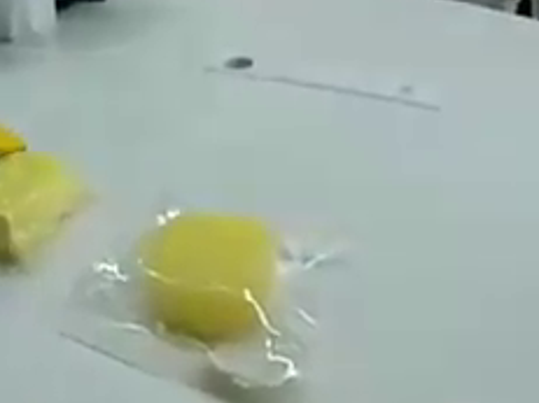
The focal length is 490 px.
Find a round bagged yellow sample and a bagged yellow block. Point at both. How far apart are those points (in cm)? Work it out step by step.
Round bagged yellow sample: pixel (206, 262), depth: about 28.5 cm
Bagged yellow block: pixel (15, 203), depth: about 33.5 cm
Offset across the image: about 14.5 cm
Depth offset = 33.5 - 28.5 = 5.0 cm
Straight-line distance = sqrt(offset across the image^2 + depth offset^2) = sqrt(14.5^2 + 5.0^2) = 15.3 cm
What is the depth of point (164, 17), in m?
0.83
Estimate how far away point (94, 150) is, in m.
0.47
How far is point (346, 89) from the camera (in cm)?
55.2
